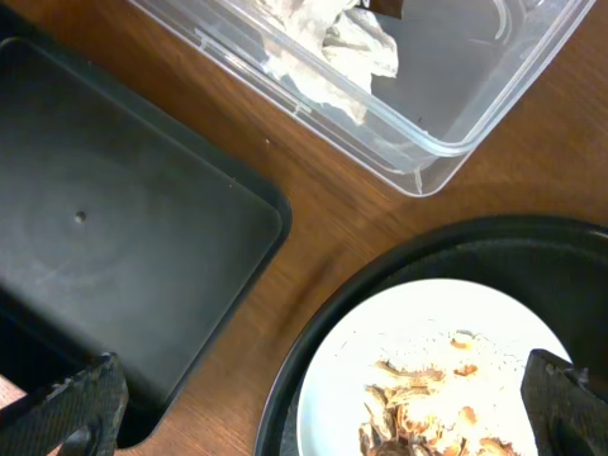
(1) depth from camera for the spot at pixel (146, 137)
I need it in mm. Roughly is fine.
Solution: 306
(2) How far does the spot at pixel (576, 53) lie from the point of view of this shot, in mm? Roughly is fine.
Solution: 302
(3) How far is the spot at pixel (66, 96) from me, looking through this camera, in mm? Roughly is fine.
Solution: 312
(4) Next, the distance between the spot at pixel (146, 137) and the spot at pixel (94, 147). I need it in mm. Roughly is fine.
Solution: 39
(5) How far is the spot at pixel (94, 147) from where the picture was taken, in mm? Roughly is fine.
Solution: 308
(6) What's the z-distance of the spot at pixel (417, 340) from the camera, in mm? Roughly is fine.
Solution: 276
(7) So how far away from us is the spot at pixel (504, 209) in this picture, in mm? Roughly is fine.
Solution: 292
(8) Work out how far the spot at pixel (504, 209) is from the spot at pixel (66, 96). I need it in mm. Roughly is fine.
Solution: 333
